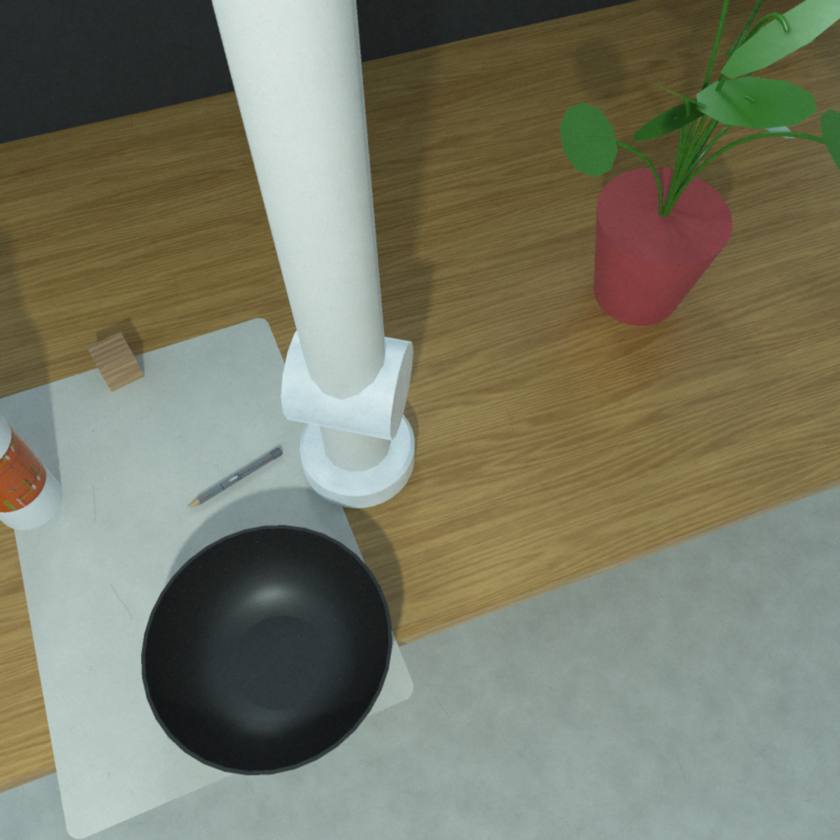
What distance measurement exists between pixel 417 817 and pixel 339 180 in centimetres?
121.8

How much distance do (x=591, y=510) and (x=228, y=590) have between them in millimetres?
344

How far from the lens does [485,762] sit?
1400mm

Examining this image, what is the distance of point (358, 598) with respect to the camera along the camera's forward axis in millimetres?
692

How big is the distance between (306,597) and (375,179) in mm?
536

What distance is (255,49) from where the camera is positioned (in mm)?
357

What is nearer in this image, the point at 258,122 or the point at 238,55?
the point at 238,55

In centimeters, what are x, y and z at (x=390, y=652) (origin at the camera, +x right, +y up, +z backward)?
(-2.3, -18.2, -63.4)

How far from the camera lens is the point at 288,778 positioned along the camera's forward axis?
1385 mm

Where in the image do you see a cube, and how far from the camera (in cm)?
[115,361], 81.2 cm

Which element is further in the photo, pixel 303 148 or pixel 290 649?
pixel 290 649

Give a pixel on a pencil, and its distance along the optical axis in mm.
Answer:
(236, 477), 779 mm

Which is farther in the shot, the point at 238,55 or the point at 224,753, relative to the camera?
the point at 224,753

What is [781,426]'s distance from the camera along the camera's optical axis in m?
0.823

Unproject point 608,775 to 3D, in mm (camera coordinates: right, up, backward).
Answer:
(324, -611, -1391)

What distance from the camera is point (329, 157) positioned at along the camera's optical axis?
0.416 meters

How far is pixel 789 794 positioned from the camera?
4.521ft

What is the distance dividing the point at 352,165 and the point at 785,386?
598 mm

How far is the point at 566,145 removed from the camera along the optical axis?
726 millimetres
